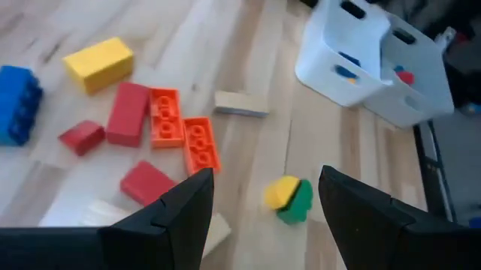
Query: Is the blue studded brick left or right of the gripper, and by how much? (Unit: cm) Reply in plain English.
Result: Lining my fingers up with the blue studded brick takes a sideways move of 20.3 centimetres left.
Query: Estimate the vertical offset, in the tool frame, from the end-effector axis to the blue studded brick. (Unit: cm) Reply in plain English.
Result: Relative to where the jaws point in the wrist view, the blue studded brick is 2.3 centimetres up.
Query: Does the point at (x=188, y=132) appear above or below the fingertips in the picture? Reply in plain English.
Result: In the picture, the point at (x=188, y=132) is above the fingertips.
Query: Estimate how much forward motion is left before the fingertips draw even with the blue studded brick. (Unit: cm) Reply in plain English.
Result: For the fingertips to be even with the blue studded brick, the arm must advance 11.2 centimetres.
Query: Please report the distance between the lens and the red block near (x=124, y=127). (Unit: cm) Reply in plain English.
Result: Along the camera's viewing axis, the red block near (x=124, y=127) is 23.3 centimetres out.
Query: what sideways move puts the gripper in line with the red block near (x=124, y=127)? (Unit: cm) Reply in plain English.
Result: To line the gripper up with the red block near (x=124, y=127), it needs to move 12.5 centimetres left.
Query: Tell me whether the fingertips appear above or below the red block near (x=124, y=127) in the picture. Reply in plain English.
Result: The fingertips appear below the red block near (x=124, y=127) in the picture.
